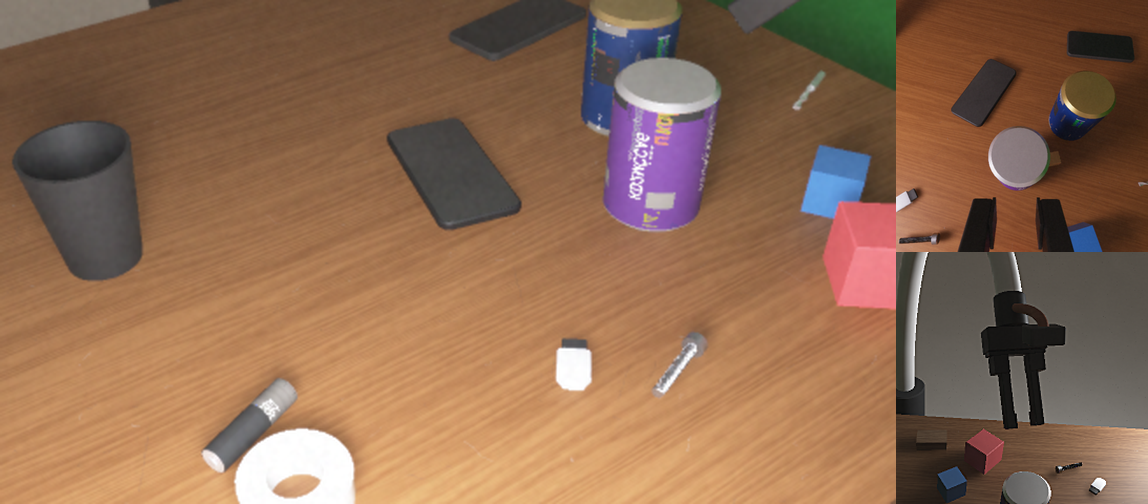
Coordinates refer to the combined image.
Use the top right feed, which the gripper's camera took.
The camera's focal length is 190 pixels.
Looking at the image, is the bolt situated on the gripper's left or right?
Left
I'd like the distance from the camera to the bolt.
28 centimetres
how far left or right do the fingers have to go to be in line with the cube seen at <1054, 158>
Right 6 centimetres
